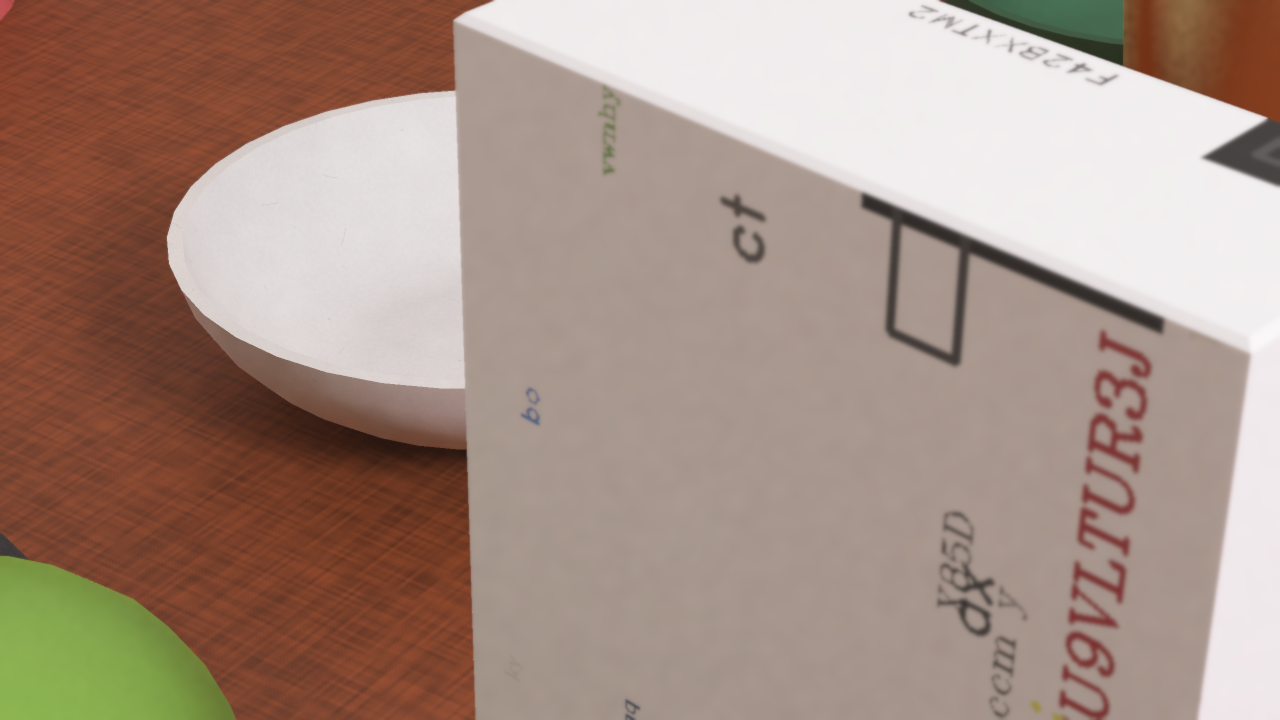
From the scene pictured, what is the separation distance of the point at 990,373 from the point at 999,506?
0.042 ft

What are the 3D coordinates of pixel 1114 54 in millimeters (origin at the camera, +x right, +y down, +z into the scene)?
(109, -70, 613)

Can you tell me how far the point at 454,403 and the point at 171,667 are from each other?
13.0 centimetres

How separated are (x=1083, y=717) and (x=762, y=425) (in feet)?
0.131

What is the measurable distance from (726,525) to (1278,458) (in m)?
0.060

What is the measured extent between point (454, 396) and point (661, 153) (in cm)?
23.8

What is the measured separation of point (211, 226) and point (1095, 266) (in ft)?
1.145

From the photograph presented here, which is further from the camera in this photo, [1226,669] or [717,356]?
[717,356]

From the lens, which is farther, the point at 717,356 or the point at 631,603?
the point at 631,603

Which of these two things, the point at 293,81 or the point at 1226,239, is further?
the point at 293,81

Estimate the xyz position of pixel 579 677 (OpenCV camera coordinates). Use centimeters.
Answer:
(-0.6, 3.4, 28.3)

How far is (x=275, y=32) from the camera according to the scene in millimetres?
686

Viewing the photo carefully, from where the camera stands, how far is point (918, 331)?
8.99 inches

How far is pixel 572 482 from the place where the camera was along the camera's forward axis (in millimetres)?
271

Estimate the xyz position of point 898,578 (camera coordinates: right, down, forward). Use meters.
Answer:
(0.023, 0.020, 0.242)

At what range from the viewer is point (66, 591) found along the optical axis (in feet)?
1.173

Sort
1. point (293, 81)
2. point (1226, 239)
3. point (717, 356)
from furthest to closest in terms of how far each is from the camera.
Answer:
point (293, 81) → point (717, 356) → point (1226, 239)

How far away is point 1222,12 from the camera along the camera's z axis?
50.6 cm

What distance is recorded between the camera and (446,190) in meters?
0.578

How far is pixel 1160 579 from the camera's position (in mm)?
219

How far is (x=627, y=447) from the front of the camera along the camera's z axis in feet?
0.861

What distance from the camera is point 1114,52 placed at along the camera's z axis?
612 millimetres

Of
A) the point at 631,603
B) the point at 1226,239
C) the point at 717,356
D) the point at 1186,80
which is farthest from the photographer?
the point at 1186,80
